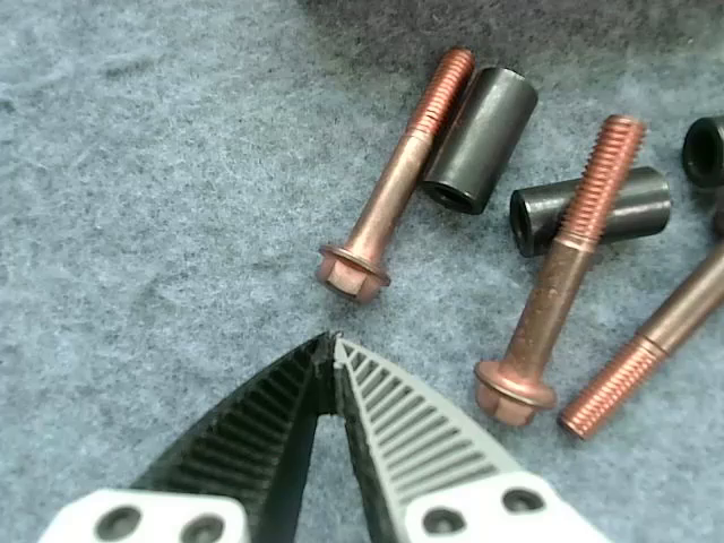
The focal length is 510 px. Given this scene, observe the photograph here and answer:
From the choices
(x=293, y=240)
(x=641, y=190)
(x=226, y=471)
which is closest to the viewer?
(x=226, y=471)

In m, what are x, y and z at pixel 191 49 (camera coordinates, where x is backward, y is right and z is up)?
(-0.152, -0.050, 0.066)

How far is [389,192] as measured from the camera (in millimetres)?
133

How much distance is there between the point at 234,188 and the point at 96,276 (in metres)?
0.05

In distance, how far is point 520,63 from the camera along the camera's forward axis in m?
0.14

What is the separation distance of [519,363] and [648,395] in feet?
0.13

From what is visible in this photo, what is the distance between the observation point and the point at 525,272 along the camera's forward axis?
139 millimetres

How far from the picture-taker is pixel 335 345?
12.6cm

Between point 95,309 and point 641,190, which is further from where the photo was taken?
point 95,309

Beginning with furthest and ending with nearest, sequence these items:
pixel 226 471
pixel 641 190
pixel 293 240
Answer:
pixel 293 240 > pixel 641 190 > pixel 226 471

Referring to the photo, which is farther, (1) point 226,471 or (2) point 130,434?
(2) point 130,434

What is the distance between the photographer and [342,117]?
0.480 ft

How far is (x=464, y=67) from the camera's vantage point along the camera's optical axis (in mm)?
138

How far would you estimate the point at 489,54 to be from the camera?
5.73 inches

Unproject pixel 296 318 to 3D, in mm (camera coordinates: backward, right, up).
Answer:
(-141, -18, -13)

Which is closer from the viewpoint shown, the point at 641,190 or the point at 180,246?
the point at 641,190

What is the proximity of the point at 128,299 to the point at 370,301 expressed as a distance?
69 mm

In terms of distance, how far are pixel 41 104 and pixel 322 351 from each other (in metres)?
0.12

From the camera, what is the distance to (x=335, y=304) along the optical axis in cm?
14.1

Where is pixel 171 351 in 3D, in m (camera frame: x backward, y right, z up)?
(-0.143, -0.053, -0.022)

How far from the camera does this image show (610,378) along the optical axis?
0.416 ft

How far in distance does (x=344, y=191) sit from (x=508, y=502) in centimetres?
9.3

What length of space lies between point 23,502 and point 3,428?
0.02 m
